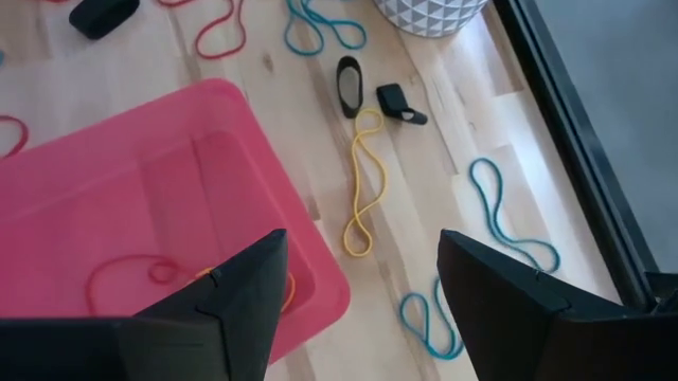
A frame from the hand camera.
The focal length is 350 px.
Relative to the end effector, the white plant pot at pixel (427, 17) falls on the right.
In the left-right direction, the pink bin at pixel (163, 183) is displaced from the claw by 15.2 centimeters to the left.
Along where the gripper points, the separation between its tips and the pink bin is 16.7 centimeters.
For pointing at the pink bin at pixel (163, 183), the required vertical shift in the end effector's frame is down.
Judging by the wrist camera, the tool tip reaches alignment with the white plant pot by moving up.
